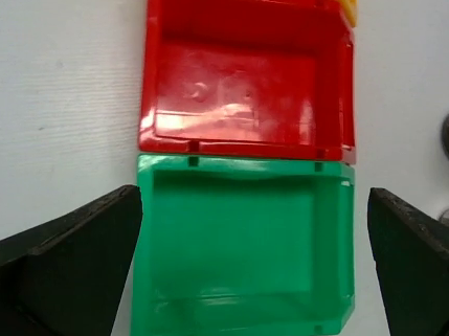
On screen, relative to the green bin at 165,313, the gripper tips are higher.
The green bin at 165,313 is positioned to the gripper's left.
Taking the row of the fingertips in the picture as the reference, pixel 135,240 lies below it.
